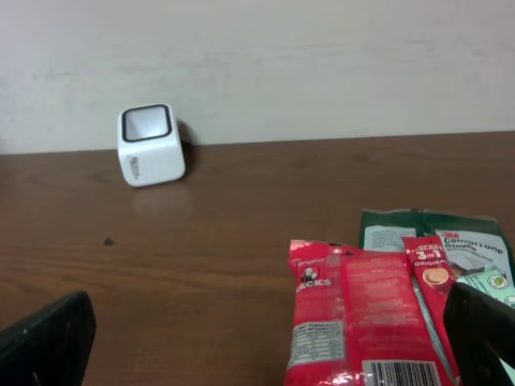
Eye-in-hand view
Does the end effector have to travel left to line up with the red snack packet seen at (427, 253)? no
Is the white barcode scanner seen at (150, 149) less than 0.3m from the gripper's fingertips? no
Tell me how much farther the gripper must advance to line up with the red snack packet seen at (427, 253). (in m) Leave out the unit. 0.164
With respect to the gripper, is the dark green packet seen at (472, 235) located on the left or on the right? right
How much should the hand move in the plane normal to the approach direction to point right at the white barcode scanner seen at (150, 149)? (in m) 0.158 left, then 0.076 down
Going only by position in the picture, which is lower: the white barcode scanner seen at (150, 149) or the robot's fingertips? the robot's fingertips
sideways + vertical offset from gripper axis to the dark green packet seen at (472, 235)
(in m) 0.205 right, then 0.109 down
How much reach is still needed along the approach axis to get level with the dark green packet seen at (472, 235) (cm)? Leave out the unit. 22.2
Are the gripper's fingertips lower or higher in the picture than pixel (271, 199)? lower
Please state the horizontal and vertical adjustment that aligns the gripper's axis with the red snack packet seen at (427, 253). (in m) 0.132 right, then 0.091 down
